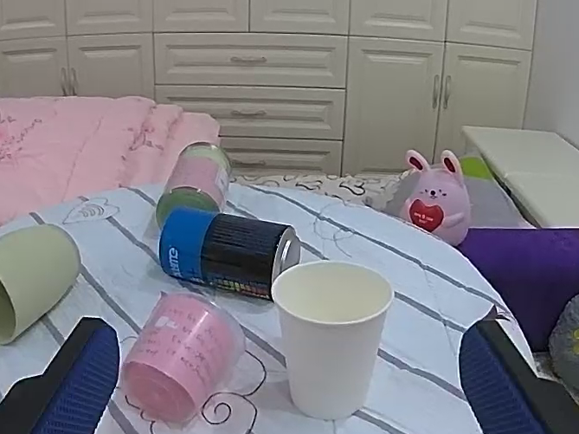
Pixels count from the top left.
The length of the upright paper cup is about 10.1 cm.
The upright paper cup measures 5.9 cm across.
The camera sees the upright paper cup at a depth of 28.7 cm.
